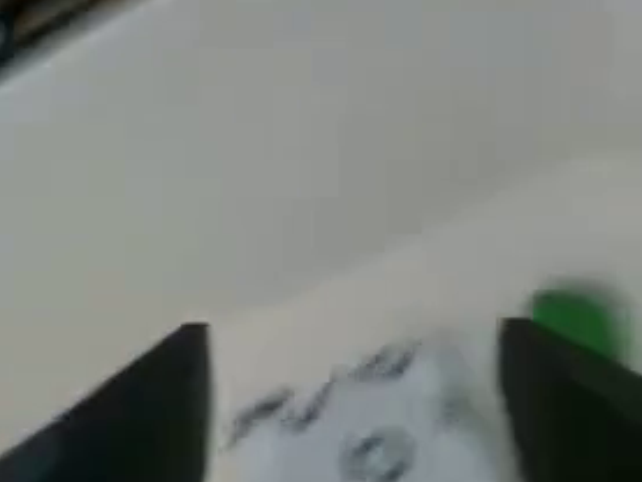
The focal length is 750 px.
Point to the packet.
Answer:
[378,464]

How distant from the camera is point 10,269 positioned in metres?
0.29

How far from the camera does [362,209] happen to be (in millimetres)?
322

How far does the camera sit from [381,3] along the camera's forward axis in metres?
0.23

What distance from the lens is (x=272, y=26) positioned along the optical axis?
23.0 centimetres

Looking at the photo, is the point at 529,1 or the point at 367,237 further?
the point at 367,237

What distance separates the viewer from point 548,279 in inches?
13.12

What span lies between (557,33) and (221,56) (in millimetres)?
118

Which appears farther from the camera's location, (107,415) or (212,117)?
(212,117)

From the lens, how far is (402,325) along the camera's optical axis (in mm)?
348

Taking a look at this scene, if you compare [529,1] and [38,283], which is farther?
[38,283]

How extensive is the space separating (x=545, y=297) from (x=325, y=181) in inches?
4.27

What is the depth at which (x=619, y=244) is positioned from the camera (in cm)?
32.5

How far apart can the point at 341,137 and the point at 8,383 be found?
7.78 inches

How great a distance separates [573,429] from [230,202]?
22.2 cm

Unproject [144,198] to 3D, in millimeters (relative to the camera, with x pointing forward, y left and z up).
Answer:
(280, 67, 16)

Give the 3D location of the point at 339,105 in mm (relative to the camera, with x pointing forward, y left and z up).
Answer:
(264, -6, 48)

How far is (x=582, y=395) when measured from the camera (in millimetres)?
83
